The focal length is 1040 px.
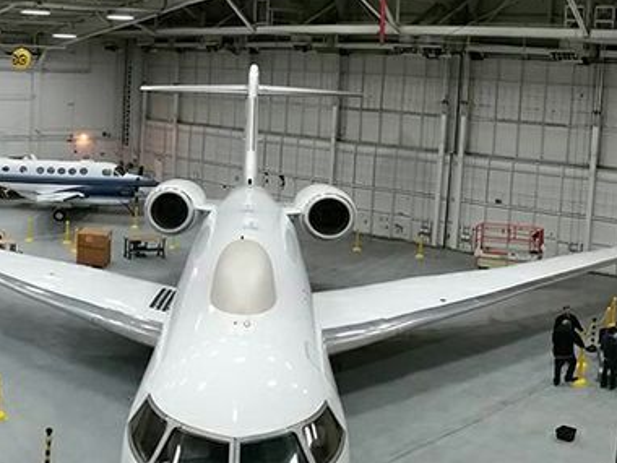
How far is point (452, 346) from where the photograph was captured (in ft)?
70.0

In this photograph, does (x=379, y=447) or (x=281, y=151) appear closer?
(x=379, y=447)

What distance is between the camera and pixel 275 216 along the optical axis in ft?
56.7

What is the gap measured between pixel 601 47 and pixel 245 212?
55.9ft

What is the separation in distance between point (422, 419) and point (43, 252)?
16814 millimetres

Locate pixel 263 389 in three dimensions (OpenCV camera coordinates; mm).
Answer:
(-421, 1485, 9774)

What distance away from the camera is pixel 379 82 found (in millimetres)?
36544

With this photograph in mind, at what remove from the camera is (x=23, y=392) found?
17.3 metres

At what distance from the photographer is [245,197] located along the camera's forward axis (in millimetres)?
17974

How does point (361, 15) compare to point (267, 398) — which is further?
point (361, 15)

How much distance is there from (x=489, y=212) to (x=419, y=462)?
19.3 m

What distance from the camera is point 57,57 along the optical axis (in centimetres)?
4616

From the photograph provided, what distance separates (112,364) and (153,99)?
29892 mm

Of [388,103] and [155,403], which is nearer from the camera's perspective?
[155,403]

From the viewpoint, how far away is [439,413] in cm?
1705

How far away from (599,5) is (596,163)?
4.66 m

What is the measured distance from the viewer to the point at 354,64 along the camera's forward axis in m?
37.4

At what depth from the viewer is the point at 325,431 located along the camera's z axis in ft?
31.9

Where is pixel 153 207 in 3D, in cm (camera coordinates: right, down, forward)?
(-316, -49, 2153)

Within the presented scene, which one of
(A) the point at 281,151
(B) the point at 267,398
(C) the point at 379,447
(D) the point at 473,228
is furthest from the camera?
(A) the point at 281,151

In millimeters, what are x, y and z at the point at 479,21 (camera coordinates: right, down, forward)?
(5363, -6528, 32890)

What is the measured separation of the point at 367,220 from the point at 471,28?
9931 mm

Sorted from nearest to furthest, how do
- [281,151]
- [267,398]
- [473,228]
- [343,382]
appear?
[267,398], [343,382], [473,228], [281,151]
